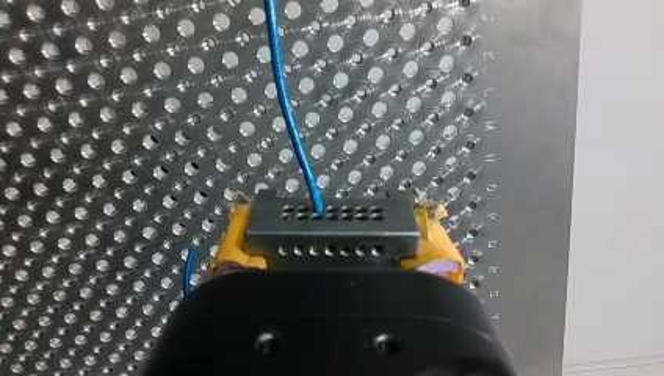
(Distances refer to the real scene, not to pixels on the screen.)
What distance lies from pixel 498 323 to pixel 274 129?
0.228m

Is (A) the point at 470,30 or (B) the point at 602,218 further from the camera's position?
(B) the point at 602,218

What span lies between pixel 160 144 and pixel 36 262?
0.129 metres

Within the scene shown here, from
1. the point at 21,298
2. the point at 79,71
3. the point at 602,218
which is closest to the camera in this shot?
the point at 79,71

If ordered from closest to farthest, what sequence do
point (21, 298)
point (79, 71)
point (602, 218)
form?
point (79, 71) → point (21, 298) → point (602, 218)

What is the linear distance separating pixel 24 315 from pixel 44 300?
23mm

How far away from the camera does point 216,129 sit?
30.3cm

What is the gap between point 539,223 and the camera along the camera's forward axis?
13.14 inches

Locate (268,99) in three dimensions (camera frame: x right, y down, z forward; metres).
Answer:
(-0.041, -0.065, 0.299)

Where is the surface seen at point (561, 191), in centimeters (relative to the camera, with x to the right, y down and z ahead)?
(15.7, -0.6, 32.6)

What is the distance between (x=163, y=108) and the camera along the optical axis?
28.8cm

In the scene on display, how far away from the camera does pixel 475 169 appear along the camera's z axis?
0.318 metres

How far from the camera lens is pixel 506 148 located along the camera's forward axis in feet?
1.022

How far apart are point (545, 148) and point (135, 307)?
30.8 centimetres

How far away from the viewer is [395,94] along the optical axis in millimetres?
300

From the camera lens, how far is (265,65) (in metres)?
0.282

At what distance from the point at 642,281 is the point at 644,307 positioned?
0.241ft

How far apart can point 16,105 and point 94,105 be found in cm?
4.7

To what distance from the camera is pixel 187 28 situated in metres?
0.273

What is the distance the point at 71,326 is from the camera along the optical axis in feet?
1.164

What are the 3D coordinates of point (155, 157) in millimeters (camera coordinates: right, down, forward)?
(-113, -28, 300)

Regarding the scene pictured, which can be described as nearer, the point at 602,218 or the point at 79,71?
the point at 79,71

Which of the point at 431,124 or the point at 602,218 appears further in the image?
the point at 602,218
